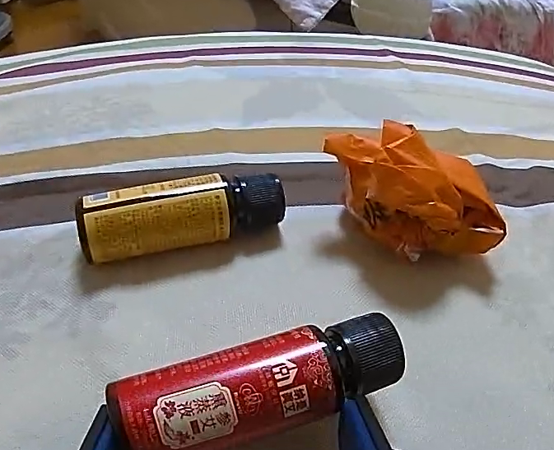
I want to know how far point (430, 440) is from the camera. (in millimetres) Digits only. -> 128
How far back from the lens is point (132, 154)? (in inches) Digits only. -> 8.7
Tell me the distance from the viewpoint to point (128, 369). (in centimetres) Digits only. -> 13.8
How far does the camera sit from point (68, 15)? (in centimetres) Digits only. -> 219.8
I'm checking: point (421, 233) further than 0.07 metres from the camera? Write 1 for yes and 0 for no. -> 1
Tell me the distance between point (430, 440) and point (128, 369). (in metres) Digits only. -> 0.090
